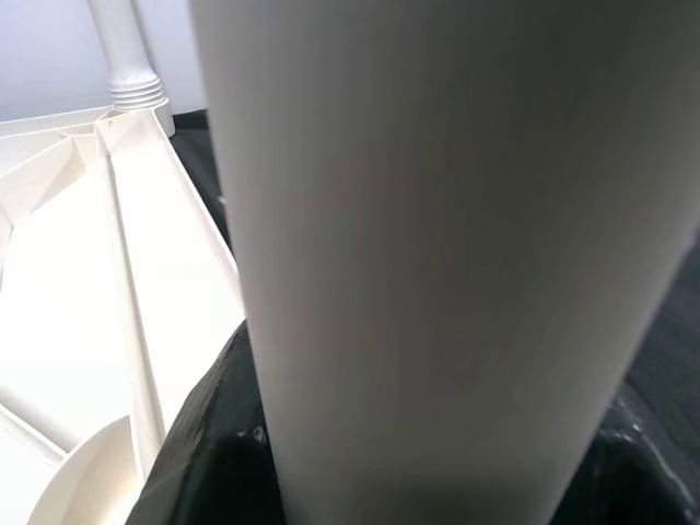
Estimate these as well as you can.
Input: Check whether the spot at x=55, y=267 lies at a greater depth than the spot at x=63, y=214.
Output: no
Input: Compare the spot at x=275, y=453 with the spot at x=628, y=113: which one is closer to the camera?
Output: the spot at x=628, y=113
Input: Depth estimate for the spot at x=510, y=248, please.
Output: about 4.4 centimetres
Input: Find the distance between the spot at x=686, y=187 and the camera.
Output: about 4.4 centimetres
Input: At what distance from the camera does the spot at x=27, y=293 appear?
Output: about 23.1 centimetres
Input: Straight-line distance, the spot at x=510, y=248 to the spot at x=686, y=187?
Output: about 1.9 centimetres
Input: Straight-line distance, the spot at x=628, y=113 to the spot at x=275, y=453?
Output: about 5.7 centimetres
